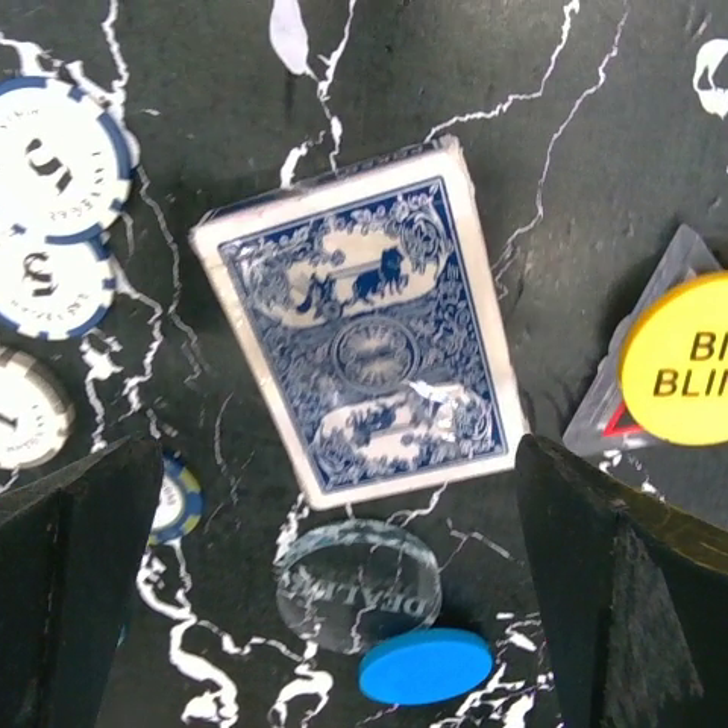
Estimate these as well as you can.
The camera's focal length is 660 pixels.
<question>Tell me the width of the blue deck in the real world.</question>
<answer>6.5 cm</answer>
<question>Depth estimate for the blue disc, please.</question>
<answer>24.1 cm</answer>
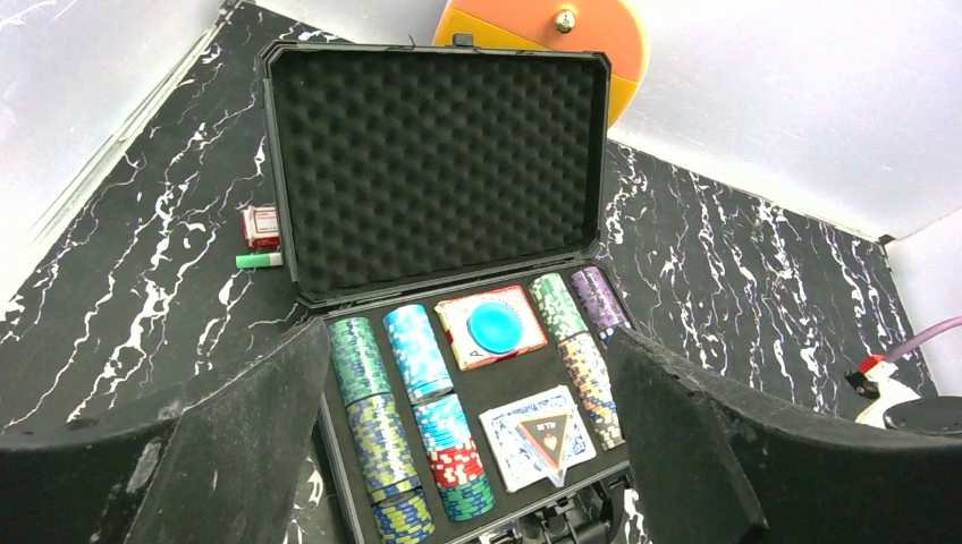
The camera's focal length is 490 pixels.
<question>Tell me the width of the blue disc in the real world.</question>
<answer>5.0 cm</answer>
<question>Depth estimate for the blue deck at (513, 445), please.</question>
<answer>40.6 cm</answer>
